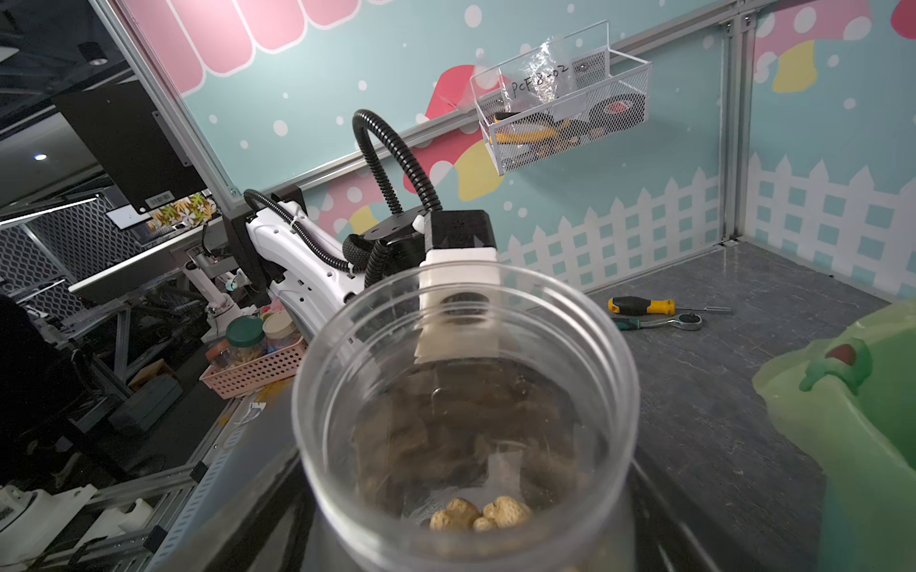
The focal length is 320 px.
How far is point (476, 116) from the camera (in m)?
0.61
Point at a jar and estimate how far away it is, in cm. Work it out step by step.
Pixel: (246, 328)
Edge pixels: (241, 316), (249, 360)
Span in pixels = √((249 − 241)² + (360 − 316)²) = 45 px
Actual span ≈ 10.8 cm
Depth = focal length × actual span / span in pixels = 320 × 10.8 / 45 = 76.8 cm
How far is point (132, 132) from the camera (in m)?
0.66
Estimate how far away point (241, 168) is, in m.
0.65
